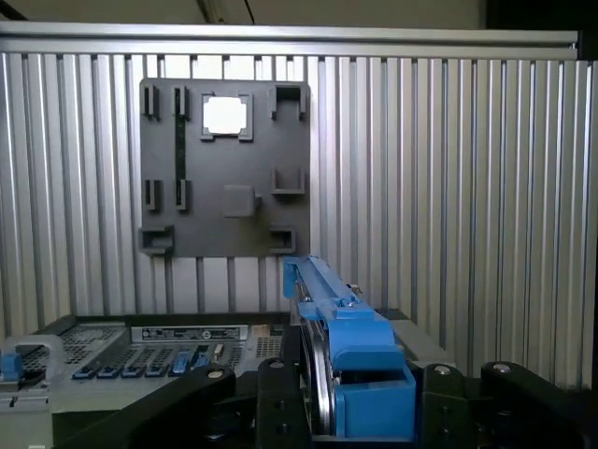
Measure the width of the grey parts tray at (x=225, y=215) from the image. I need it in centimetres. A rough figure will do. 20 cm
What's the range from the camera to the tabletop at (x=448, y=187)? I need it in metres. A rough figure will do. 0.48 m
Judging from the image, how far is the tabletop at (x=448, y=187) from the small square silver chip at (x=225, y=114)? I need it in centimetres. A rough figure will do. 30 cm
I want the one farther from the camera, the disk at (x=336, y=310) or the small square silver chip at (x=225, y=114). the small square silver chip
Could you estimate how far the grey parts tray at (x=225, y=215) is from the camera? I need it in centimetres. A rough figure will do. 32 cm
